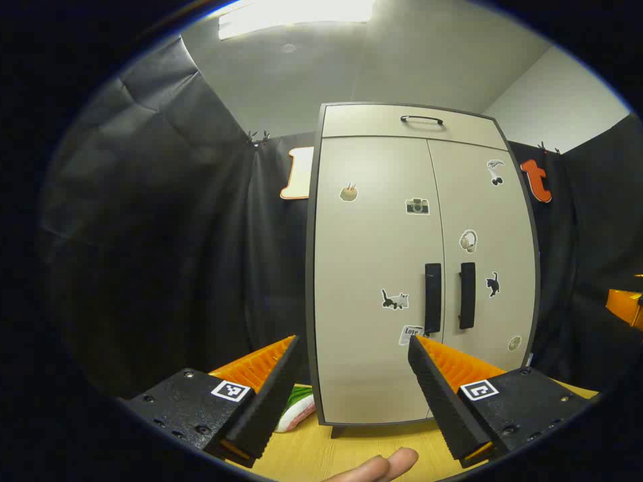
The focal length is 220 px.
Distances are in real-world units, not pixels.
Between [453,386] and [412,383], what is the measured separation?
1.271 ft

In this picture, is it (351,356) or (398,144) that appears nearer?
(351,356)

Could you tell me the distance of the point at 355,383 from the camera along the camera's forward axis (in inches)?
13.62

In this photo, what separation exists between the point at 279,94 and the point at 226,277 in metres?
1.923

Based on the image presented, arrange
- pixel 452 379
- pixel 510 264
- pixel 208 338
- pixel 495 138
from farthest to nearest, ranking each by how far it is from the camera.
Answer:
pixel 208 338
pixel 495 138
pixel 510 264
pixel 452 379

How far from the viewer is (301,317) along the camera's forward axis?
84.0 centimetres

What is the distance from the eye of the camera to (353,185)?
1.389 feet

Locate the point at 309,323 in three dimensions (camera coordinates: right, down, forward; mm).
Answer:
(-28, 179, 384)

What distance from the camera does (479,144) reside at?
39.3cm

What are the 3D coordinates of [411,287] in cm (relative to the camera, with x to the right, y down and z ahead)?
(16.6, 10.0, 36.5)

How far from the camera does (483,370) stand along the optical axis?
0.068m

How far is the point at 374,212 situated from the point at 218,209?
2.096ft

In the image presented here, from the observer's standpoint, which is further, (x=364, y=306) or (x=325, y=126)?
(x=325, y=126)

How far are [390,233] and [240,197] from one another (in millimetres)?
765

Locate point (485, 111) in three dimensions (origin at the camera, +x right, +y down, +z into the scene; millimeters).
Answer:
(1676, -1643, 1371)

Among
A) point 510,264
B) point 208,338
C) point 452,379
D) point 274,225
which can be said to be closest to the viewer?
point 452,379

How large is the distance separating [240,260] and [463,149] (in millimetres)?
942

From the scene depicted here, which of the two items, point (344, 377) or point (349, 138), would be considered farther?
point (349, 138)

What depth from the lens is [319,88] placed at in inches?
59.64

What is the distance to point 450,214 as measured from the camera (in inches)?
14.84

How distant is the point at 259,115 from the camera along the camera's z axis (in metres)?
1.863

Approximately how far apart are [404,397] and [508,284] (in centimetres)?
36.5

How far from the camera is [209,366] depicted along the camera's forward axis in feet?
1.867
